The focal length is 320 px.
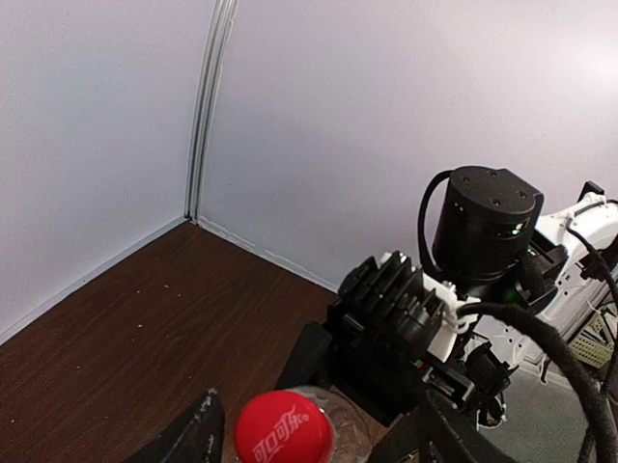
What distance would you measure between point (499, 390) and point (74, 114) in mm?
833

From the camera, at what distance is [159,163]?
0.659m

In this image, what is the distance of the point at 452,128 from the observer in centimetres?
54.7

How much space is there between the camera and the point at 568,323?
599mm

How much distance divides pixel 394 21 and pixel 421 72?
0.367ft

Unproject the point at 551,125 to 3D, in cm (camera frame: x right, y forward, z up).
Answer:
(43.4, 46.8, 21.4)

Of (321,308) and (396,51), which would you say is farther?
(321,308)

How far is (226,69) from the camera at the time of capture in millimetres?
656

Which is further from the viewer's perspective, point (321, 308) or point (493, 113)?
point (321, 308)

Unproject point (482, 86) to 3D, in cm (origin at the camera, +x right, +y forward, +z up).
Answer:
(29.9, 49.3, 28.2)

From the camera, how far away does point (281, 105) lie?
0.650 meters

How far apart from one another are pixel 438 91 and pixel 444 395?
545 mm

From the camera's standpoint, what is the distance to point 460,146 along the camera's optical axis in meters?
0.555

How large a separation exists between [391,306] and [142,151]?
0.659m

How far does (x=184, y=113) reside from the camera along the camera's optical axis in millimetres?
666

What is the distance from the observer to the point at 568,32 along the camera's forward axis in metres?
0.381

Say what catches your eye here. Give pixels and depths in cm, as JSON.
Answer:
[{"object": "red cap", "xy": [283, 426], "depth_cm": 8.5}]

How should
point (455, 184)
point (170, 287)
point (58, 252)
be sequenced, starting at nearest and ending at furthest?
point (455, 184) → point (58, 252) → point (170, 287)
